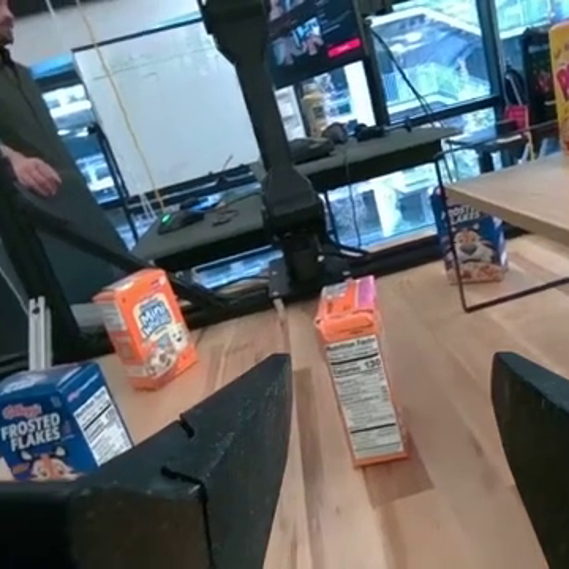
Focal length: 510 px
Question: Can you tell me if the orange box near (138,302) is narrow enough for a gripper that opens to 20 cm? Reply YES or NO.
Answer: YES

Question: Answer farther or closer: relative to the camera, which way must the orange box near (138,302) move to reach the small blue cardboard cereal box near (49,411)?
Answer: closer

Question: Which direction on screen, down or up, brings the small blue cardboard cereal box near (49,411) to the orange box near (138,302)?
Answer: up

